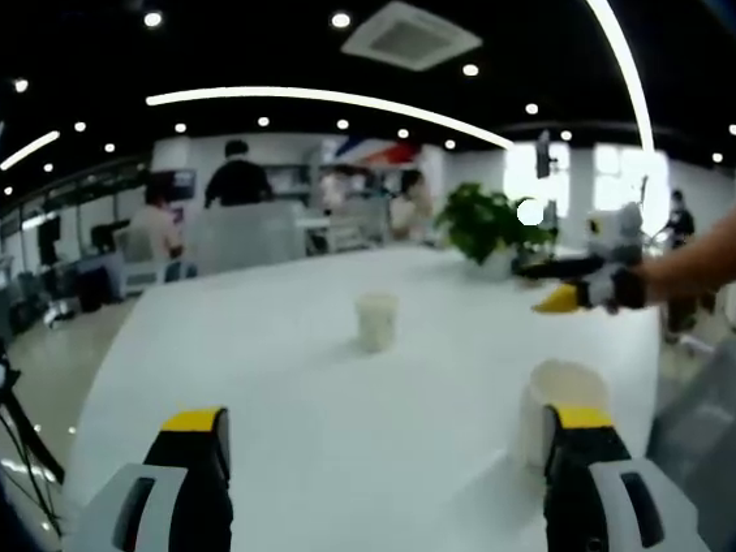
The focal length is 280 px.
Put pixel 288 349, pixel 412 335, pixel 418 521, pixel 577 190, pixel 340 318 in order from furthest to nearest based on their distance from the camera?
pixel 577 190
pixel 340 318
pixel 412 335
pixel 288 349
pixel 418 521

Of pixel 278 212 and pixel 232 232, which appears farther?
pixel 278 212

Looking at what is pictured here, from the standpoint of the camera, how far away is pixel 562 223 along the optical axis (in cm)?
443.0

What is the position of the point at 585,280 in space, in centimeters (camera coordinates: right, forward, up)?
(23.9, 23.7, -0.1)

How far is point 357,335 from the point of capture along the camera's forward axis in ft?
1.632

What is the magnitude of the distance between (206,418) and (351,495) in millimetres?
177

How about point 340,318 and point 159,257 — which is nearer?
point 340,318

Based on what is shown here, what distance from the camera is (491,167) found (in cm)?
558.8

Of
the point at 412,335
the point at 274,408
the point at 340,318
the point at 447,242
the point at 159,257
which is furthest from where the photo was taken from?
the point at 159,257

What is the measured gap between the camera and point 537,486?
0.165m

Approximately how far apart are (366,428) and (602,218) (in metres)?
0.377

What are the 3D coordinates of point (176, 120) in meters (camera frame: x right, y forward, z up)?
(-3.216, 3.269, 2.651)

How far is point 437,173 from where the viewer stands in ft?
21.402

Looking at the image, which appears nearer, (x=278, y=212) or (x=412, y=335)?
(x=412, y=335)

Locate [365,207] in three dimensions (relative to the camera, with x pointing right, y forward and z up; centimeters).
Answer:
(-2.9, 284.6, 71.4)

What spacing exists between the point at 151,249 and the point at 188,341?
1.874m

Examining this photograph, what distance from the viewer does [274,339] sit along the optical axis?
1.576 feet

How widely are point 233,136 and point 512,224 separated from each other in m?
5.139

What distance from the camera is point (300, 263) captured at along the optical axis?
1.092m

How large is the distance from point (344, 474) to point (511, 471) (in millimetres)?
163

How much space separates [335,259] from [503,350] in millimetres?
835

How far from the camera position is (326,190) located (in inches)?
210.11

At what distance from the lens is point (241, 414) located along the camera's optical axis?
28.4 cm
